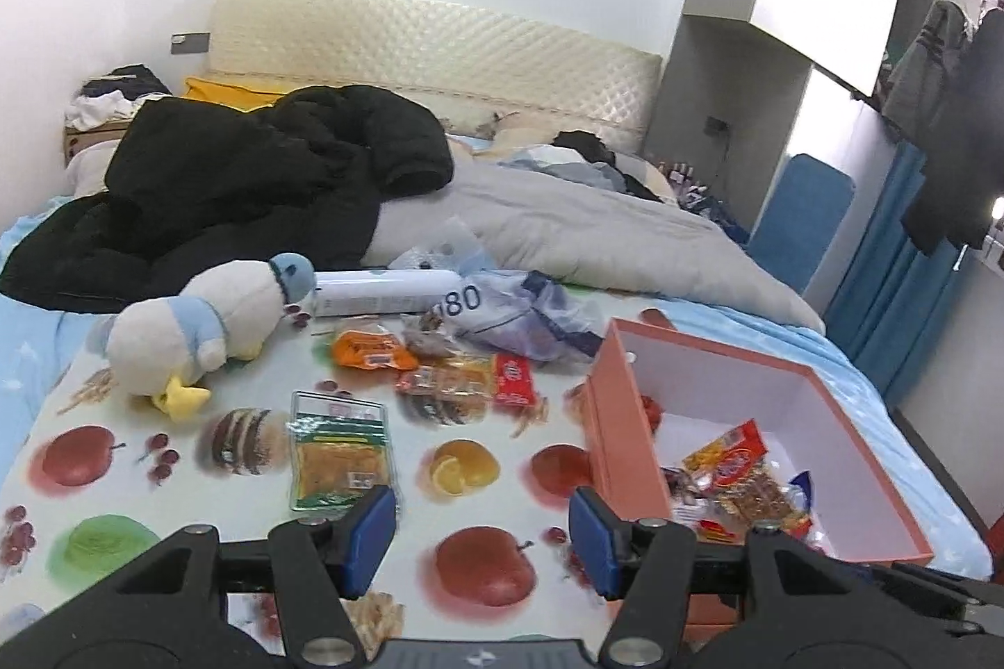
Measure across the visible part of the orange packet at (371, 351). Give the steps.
Real span ≈ 10.0 cm
Endpoints: (330, 349), (414, 354)
Span in the image = sqrt((414 - 330)^2 + (354 - 349)^2) = 84 px
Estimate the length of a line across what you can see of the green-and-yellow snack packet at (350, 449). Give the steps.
Real span ≈ 10.0 cm
Endpoints: (290, 451), (391, 449)
Span in the image = sqrt((391 - 290)^2 + (451 - 449)^2) = 101 px
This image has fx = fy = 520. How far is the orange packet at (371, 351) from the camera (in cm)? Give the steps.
Distance from the camera = focal length * real span / span in the image = 520 * 10.0 / 84 = 61.9 cm
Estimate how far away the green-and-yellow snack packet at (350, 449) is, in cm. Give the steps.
Distance from the camera = focal length * real span / span in the image = 520 * 10.0 / 101 = 51.5 cm
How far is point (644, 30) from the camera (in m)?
1.782
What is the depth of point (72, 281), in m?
0.556
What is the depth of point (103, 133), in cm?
131.0
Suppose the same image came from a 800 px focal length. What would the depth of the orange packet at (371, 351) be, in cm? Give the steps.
Distance from the camera = focal length * real span / span in the image = 800 * 10.0 / 84 = 95.2 cm
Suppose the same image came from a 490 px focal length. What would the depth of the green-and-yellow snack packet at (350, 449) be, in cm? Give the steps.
Distance from the camera = focal length * real span / span in the image = 490 * 10.0 / 101 = 48.5 cm
